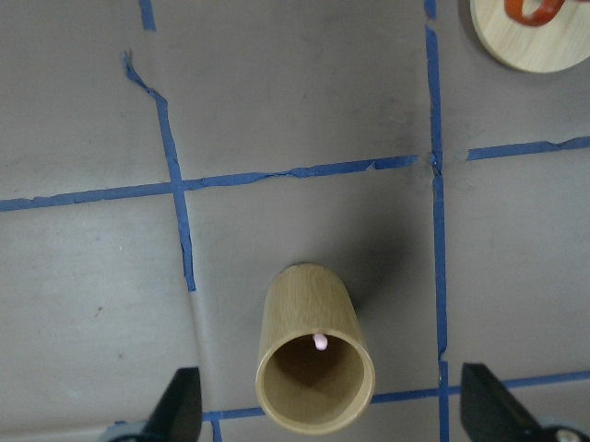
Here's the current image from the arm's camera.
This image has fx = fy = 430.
| sensor-to-pixel <220, 146> distance | 37.9 centimetres. |
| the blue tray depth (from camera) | Not in this picture. |
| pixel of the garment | No garment in this image. |
| cylinder (x, y) | <313, 365> |
| camera range to pixel <91, 336> | 41.8 centimetres. |
